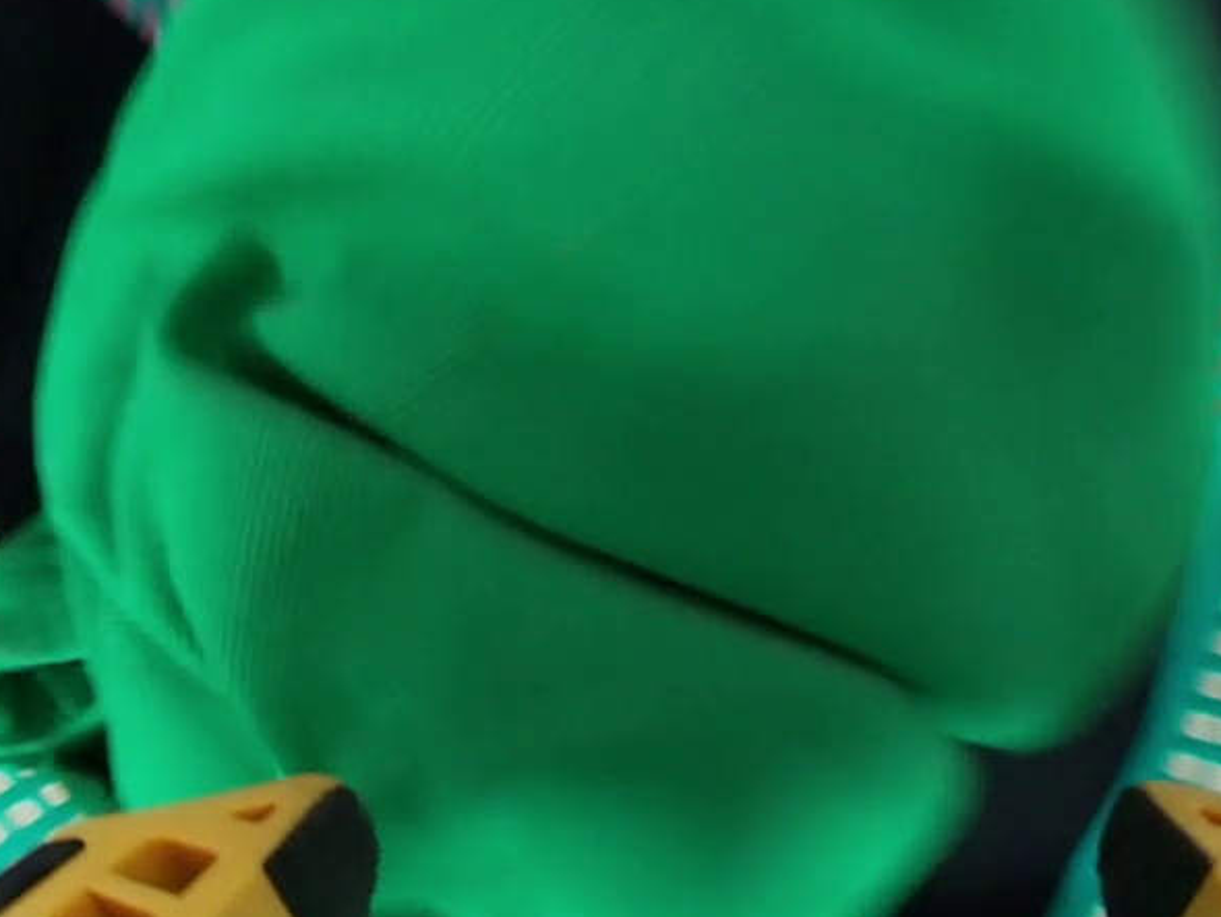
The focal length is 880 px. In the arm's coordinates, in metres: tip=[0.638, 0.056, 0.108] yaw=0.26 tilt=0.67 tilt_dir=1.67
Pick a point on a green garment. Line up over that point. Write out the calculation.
Green garment: pixel (632, 348)
Where the gripper would land: (727, 808)
Error right in the picture ≈ -0.014 m
Error up in the picture ≈ 0.056 m
Picture right, in the arm's axes = (cos(yaw), sin(yaw)) = (cos(0.26), sin(0.26)) = (0.966, 0.257)
Picture up, in the arm's axes = (-sin(yaw), cos(yaw)) = (-0.257, 0.966)
Move = error right × picture right + error up × picture up = -0.014 × (0.966, 0.257) + 0.056 × (-0.257, 0.966) = (-0.028, 0.050) m
Goal = tip + move = (0.638, 0.056) + (-0.028, 0.050) = (0.610, 0.106) m
Length of the move = √((-0.028)² + 0.050²) = 0.057 m
Lined up before the move (within 0.02 m)? 0.057 ≥ 0.02, so no
